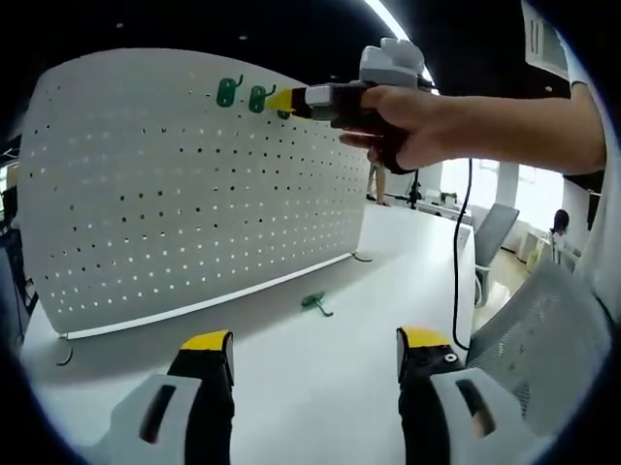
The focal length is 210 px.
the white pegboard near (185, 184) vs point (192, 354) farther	the white pegboard near (185, 184)
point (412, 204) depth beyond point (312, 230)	1717 mm
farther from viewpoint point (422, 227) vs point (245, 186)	point (422, 227)
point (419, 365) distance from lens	67 mm
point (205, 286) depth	275 mm
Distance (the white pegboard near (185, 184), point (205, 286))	153 mm
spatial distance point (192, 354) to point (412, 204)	2420 mm
